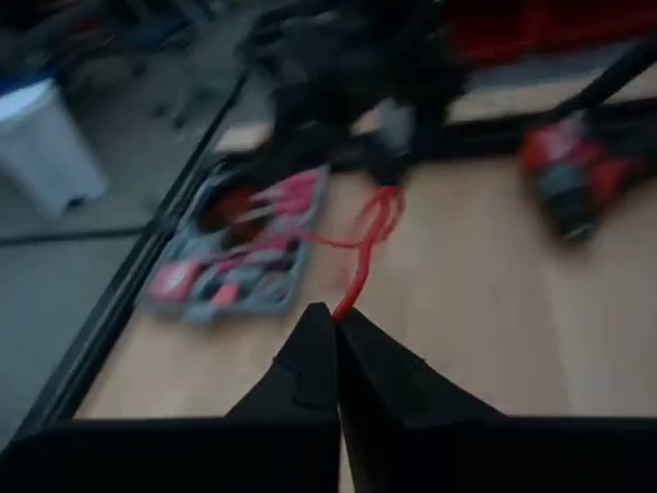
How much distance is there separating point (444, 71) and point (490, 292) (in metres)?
0.248

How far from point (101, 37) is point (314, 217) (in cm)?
394.9

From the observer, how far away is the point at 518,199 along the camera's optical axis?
1.755ft

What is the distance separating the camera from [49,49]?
341.5 centimetres

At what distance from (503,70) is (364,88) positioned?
170.3 centimetres

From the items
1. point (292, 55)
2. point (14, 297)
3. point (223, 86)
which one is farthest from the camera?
point (223, 86)

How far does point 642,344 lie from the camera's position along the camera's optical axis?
1.241 ft

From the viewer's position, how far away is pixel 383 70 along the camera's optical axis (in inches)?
13.66

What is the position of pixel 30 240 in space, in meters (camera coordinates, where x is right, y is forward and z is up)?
(-1.659, 2.348, 0.034)

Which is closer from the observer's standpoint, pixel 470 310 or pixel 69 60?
pixel 470 310

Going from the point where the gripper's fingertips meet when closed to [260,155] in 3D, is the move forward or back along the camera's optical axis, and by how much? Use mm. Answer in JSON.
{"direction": "forward", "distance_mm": 251}

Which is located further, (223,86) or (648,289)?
(223,86)

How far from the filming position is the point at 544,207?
1.592 ft

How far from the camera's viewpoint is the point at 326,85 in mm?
338

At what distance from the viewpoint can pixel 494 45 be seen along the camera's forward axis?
1754 millimetres

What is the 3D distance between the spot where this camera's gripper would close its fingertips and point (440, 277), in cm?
38.5

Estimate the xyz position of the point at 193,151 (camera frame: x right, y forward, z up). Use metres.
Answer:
(-0.811, 2.611, 0.570)

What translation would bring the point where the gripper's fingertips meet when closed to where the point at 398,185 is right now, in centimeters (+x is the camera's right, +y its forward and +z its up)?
(4.9, 22.3, 6.5)

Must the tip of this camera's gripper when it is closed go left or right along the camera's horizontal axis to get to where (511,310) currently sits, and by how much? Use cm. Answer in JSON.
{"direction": "right", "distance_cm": 16.9}

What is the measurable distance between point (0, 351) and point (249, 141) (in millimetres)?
1688

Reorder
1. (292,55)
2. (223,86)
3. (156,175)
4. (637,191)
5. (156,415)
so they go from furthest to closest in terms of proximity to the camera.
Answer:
(223,86) > (156,175) > (637,191) > (156,415) > (292,55)

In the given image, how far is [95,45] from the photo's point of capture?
3.626 m

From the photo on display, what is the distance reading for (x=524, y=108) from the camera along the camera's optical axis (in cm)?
63.6

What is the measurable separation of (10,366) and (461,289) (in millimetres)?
1918

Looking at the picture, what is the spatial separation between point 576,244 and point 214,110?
2.848 meters

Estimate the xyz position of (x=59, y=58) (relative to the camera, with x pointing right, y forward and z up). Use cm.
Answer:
(-219.6, 346.1, 153.7)
